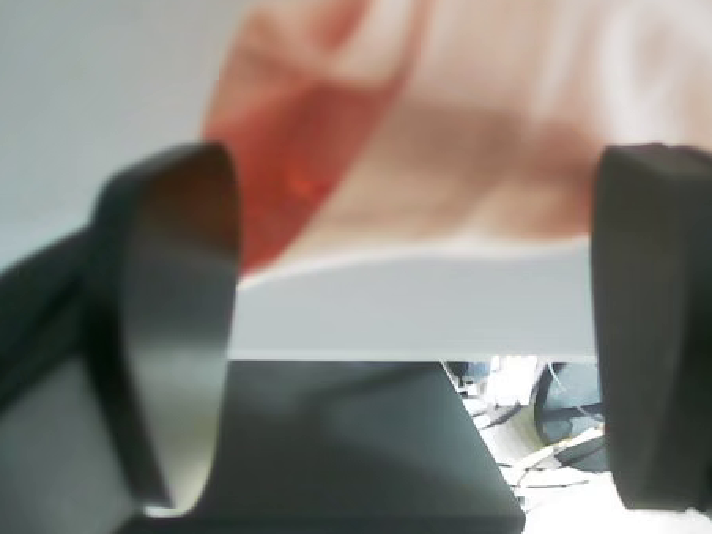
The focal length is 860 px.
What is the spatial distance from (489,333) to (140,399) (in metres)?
0.136

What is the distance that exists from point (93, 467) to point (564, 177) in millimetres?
134

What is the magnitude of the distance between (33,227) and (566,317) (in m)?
0.127

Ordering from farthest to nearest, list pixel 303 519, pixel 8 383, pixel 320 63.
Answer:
pixel 303 519
pixel 320 63
pixel 8 383

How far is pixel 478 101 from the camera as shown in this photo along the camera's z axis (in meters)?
0.183

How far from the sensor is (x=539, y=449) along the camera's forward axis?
118.8cm

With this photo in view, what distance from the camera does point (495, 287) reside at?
211 mm

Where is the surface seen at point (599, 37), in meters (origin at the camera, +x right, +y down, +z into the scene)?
(0.053, -0.050, 0.181)

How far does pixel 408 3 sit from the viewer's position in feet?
0.575

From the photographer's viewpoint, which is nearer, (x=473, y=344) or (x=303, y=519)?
(x=473, y=344)

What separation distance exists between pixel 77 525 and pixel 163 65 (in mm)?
114

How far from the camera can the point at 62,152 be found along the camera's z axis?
18.5 centimetres

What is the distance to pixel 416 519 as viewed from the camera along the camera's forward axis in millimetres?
602

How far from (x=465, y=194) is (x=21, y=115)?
95 mm

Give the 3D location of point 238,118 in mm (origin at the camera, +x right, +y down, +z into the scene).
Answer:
(-24, -31, 182)

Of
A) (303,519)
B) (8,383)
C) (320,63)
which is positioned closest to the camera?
(8,383)

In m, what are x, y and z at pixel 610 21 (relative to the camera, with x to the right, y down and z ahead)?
(0.055, -0.053, 0.181)

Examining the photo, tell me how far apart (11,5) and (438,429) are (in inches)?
22.53

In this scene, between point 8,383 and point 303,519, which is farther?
point 303,519

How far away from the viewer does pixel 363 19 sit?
0.576 feet

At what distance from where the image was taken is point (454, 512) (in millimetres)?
608

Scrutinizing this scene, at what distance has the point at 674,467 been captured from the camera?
0.089 meters
